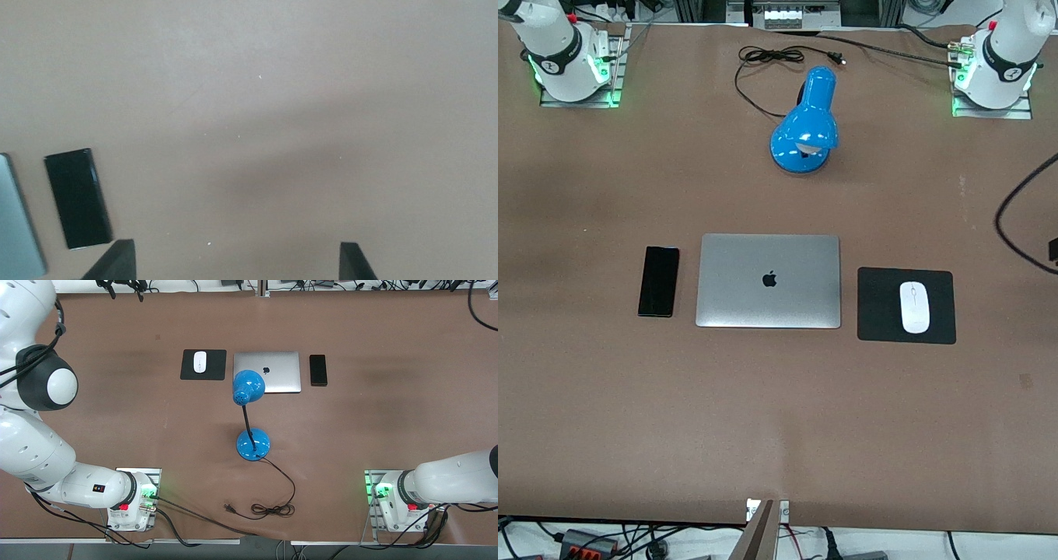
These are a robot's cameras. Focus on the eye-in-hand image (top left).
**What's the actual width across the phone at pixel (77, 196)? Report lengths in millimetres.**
Roughly 78 millimetres.

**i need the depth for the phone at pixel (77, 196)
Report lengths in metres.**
Roughly 0.552 metres.

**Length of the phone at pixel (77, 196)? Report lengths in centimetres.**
Roughly 15.9 centimetres.

